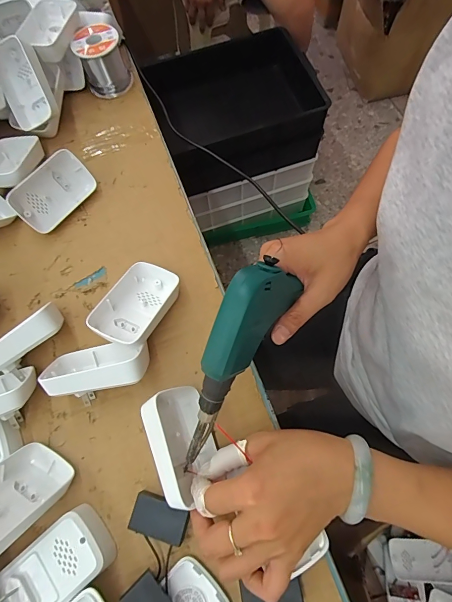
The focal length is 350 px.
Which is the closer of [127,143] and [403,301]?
[403,301]

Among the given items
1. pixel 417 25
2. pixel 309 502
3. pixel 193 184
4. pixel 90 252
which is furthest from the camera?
pixel 417 25

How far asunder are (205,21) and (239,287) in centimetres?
128.4

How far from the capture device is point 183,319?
0.380 meters

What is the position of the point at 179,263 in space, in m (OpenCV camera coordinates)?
(-0.053, -0.043, 0.403)

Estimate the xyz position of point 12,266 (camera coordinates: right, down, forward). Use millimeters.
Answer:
(-256, -41, 421)

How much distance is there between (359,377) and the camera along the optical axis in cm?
43.0

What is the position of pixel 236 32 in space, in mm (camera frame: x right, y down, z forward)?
(45, -1162, 1511)

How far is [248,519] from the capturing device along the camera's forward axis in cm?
23.8

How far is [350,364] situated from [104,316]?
30.2 centimetres

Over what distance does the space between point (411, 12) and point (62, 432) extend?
1.591 m

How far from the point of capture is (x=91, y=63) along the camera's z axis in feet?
1.535

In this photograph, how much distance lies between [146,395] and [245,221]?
0.931 meters

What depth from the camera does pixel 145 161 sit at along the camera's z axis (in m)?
0.461

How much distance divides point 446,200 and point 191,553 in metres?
0.345

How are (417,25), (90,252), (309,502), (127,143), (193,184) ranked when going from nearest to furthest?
(309,502) < (90,252) < (127,143) < (193,184) < (417,25)

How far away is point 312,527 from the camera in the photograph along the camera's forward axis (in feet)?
0.819

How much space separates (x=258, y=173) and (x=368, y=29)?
0.809 metres

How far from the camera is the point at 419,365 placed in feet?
0.862

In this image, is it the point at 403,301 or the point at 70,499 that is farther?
the point at 70,499

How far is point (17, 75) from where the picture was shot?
0.457 metres

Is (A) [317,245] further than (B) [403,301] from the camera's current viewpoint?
Yes

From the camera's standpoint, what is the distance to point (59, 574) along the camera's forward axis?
286 mm
